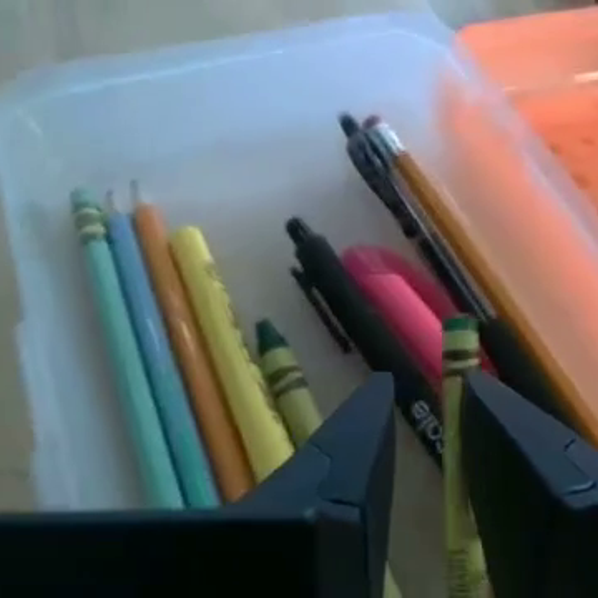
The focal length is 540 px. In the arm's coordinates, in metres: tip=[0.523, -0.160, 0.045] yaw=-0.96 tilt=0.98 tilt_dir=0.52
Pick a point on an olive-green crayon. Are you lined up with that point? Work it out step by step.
Olive-green crayon: at (457, 374)
Where the gripper would land if lowered vertically: (397, 453)
Error right in the image ≈ 0.004 m
Error up in the image ≈ 0.001 m
Image right, in the arm's axes = (cos(yaw), sin(yaw)) = (cos(-0.96), sin(-0.96)) = (0.574, -0.819)
Image up, in the arm's axes = (-sin(yaw), cos(yaw)) = (0.819, 0.574)
Move = error right × image right + error up × image up = 0.004 × (0.574, -0.819) + 0.001 × (0.819, 0.574) = (0.003, -0.003) m
New position = tip + move = (0.523, -0.160) + (0.003, -0.003) = (0.526, -0.163) m
Distance to move = √(0.003² + (-0.003)²) = 0.004 m
Lined up (within 0.02 m)? 0.004 < 0.02, so yes
